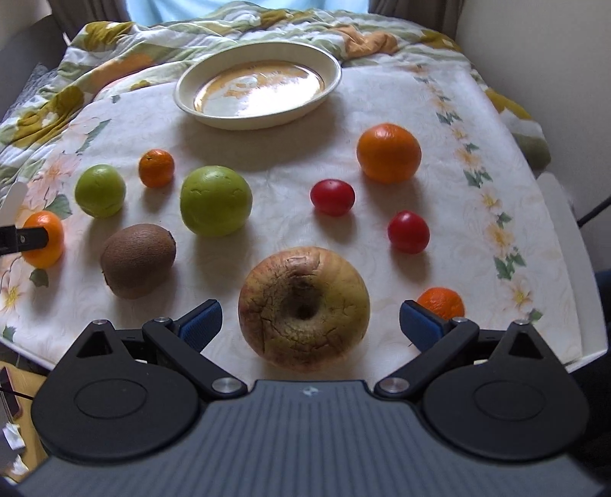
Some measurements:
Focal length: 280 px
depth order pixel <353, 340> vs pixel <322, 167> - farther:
pixel <322, 167>
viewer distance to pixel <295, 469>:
0.034 m
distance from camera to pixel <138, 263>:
0.169 m
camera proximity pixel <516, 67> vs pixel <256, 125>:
pixel <256, 125>
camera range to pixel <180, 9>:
1.056 m
